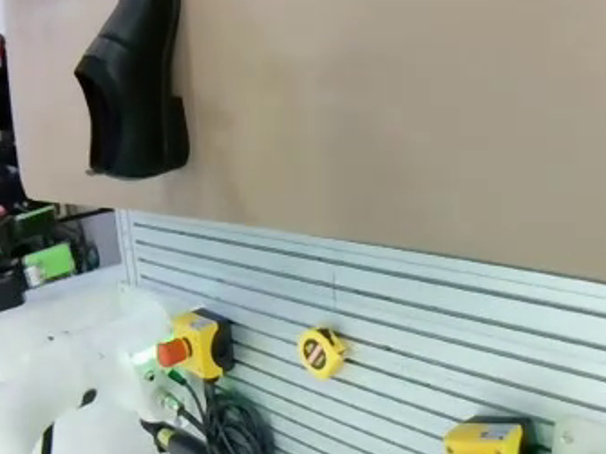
**What is the true 3D distance from point 594,453 to point 583,160 (m)? Round it.**
0.32

**Is point 590,18 at a shallower depth than point 565,449? Return a boolean.**
True

**I'd like to know the distance between point 590,18 and point 565,449. In m, please. Round it.**
0.41

**From where this photo was taken, how far away is point 236,6 (m)? Round it.**
0.58

**Which is at less depth: point 583,160 or point 445,243?**
point 583,160

